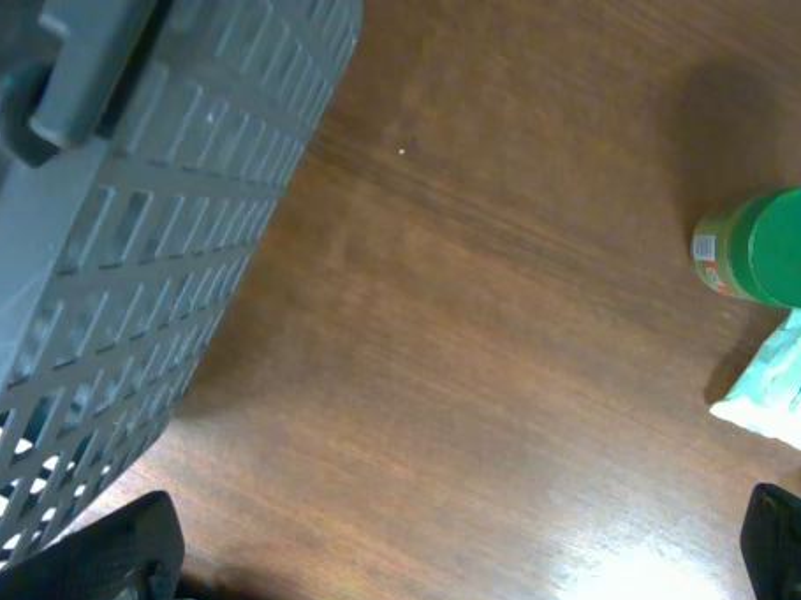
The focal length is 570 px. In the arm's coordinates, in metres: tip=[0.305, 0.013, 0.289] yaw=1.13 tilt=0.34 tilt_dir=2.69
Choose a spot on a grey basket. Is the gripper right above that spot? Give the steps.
Grey basket: pixel (125, 226)
Spot straight below the gripper: (464, 318)
Gap right in the image ≈ -0.104 m
Gap up in the image ≈ 0.052 m
Image right, in the arm's axes = (cos(yaw), sin(yaw)) = (cos(1.13), sin(1.13)) = (0.427, 0.904)
Image up, in the arm's axes = (-sin(yaw), cos(yaw)) = (-0.904, 0.427)
Move = gap right × image right + gap up × image up = -0.104 × (0.427, 0.904) + 0.052 × (-0.904, 0.427) = (-0.091, -0.072) m
Target = tip + move = (0.305, 0.013) + (-0.091, -0.072) = (0.214, -0.059) m
Length of the move = √((-0.091)² + (-0.072)²) = 0.116 m
Lined up (within 0.02 m)? 0.116 ≥ 0.02, so no
